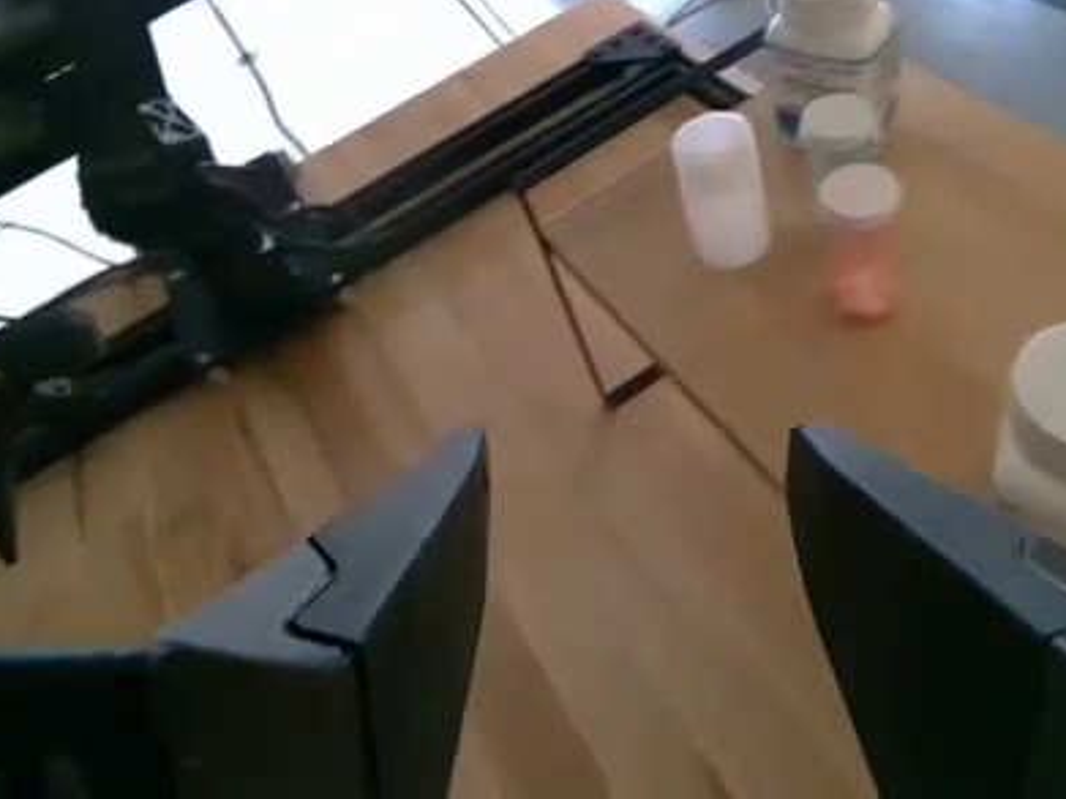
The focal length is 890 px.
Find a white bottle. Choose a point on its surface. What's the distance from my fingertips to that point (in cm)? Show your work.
Where the fingertips would meet: pixel (655, 459), depth ~ 10.9 cm
White bottle: pixel (832, 47), depth ~ 36.4 cm
Ahead = object depth - fingertip depth = 36.4 - 10.9 = 25.5 cm
Right of the fingertips ~ 9.8 cm
Down from the fingertips ~ -12.7 cm
Straight-line distance = sqrt(ahead**2 + right**2 + down**2) = sqrt(25.5**2 + 9.8**2 + (-12.7)**2) = 30.1 cm
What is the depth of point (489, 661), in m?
0.451
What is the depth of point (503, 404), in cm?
55.7
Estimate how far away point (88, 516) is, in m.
0.586
